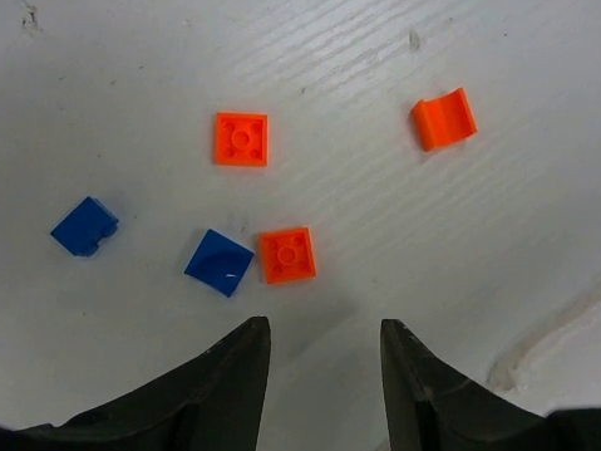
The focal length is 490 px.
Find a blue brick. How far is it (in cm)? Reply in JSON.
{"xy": [89, 224], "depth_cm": 14.6}
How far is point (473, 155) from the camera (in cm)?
17.2
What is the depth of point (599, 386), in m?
0.177
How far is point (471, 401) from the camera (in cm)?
8.4
